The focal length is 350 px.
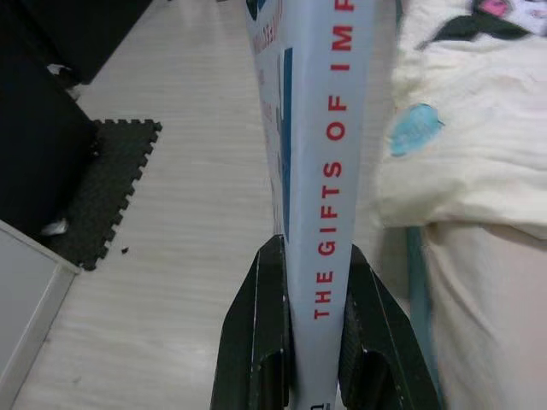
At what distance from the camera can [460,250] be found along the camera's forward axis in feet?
1.384

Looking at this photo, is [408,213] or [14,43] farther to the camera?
[14,43]

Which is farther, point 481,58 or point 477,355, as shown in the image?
point 481,58

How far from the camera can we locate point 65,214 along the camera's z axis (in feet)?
3.300

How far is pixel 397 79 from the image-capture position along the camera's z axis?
56.4 cm

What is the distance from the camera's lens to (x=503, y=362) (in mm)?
345

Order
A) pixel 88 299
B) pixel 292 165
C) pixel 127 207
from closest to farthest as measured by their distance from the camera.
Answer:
pixel 292 165 → pixel 88 299 → pixel 127 207

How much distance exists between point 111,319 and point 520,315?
2.692ft

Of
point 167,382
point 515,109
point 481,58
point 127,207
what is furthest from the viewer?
point 127,207

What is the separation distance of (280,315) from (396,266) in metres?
0.789

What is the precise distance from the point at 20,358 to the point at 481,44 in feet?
3.521

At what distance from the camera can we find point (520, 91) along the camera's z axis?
1.440 ft

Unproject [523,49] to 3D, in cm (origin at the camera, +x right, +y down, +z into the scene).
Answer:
(33.1, -21.1, 47.4)

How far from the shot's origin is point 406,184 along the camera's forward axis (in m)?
0.487

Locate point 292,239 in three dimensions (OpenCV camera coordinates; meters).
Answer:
(0.003, 0.006, 0.065)

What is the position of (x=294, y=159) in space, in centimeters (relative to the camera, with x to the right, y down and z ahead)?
(0.3, -0.8, 6.0)

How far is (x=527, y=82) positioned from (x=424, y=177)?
16.9cm

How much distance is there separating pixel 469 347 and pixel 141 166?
98.6 cm

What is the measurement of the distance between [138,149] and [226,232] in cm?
45.3

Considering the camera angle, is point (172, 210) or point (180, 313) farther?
point (172, 210)

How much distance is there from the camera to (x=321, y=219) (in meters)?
0.062

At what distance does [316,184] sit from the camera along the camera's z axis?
0.061 m

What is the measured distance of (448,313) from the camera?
423 millimetres
